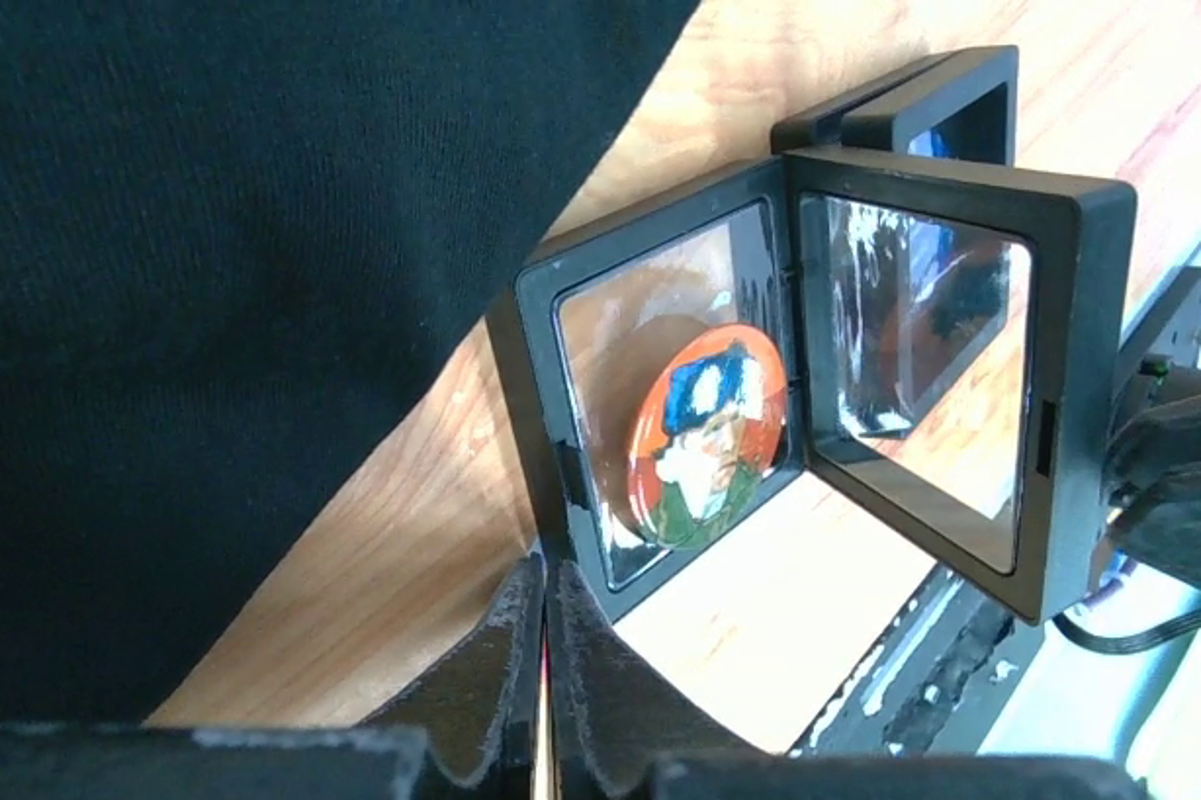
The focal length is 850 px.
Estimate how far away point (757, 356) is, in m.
0.156
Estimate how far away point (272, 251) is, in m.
0.075
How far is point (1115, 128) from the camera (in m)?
0.299
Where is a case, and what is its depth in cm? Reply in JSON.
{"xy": [918, 263], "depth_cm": 14.0}
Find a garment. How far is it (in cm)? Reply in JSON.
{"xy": [124, 235], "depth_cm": 6.3}
